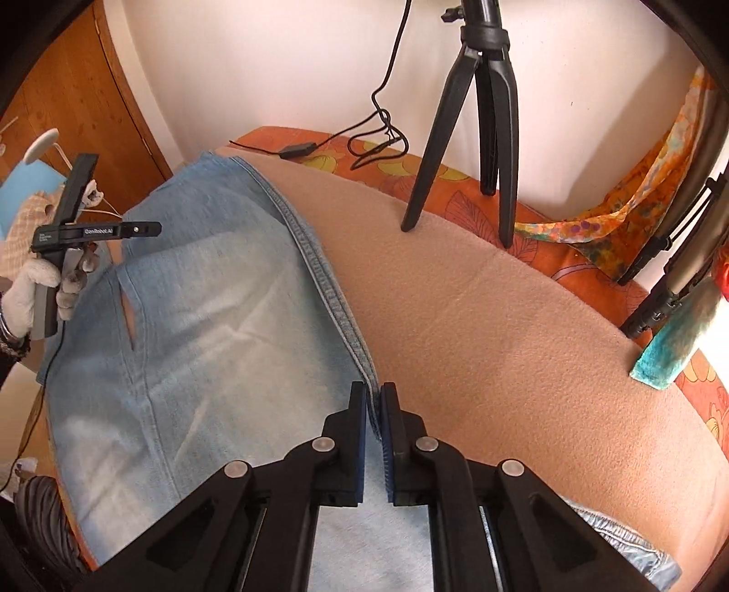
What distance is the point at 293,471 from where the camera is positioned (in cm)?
6.4

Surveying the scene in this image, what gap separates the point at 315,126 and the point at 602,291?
1.539 ft

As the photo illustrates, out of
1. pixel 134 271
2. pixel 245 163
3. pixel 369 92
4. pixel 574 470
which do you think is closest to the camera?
pixel 574 470

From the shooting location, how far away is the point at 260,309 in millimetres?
194

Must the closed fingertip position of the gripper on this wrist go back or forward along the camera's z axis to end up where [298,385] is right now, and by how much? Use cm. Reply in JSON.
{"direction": "forward", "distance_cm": 3.9}

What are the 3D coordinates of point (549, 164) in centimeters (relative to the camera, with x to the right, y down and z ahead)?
(17.6, -14.5, 20.1)

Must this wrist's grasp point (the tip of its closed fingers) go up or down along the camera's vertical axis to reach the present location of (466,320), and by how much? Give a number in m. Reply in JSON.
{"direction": "up", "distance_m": 0.032}

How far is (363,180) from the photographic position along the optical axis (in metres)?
0.294

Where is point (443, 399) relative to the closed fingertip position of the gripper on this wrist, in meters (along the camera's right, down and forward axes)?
(0.045, 0.016, 0.033)

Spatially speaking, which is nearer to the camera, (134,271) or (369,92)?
(134,271)

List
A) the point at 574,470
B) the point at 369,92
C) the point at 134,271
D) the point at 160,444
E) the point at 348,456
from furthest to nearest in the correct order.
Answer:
the point at 369,92, the point at 134,271, the point at 160,444, the point at 574,470, the point at 348,456

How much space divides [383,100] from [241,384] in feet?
1.139

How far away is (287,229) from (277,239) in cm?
1.6

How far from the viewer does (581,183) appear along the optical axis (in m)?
0.187

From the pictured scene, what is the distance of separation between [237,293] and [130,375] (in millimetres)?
134

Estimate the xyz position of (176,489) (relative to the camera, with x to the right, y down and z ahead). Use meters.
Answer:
(-0.136, 0.125, 0.135)

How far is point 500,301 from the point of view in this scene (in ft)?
0.635

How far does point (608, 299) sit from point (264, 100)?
0.634 m

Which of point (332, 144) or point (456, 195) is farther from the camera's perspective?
point (332, 144)

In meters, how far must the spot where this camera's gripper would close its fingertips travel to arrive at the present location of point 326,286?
0.082

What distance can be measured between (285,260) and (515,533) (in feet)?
0.695

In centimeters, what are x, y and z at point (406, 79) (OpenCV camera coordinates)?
(4.4, -26.5, 23.1)

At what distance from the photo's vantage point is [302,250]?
0.676ft

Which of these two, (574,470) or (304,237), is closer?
(574,470)

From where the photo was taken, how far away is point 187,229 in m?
0.279

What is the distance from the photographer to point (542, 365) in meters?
0.165

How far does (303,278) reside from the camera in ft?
0.657
